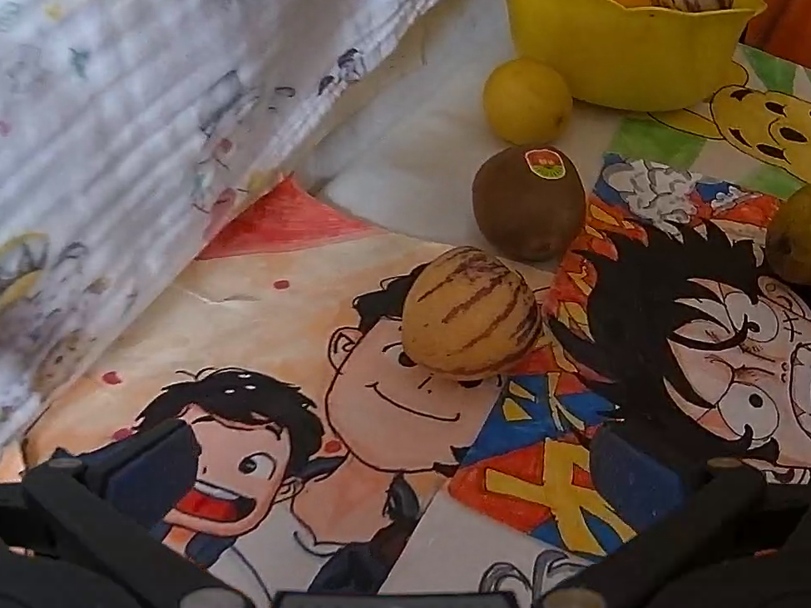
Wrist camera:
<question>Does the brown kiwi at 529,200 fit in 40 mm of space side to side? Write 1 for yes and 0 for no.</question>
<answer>0</answer>
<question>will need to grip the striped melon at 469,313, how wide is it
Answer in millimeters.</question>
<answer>Looks like 50 mm.</answer>
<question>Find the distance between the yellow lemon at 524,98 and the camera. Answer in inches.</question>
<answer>Depth: 14.0 in.</answer>
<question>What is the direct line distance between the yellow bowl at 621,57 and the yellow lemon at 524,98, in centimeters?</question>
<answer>Roughly 7.5 cm.</answer>
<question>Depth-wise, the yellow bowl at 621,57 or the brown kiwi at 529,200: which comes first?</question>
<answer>It looks like the brown kiwi is nearer.</answer>
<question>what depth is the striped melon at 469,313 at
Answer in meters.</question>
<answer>Depth: 0.222 m.</answer>
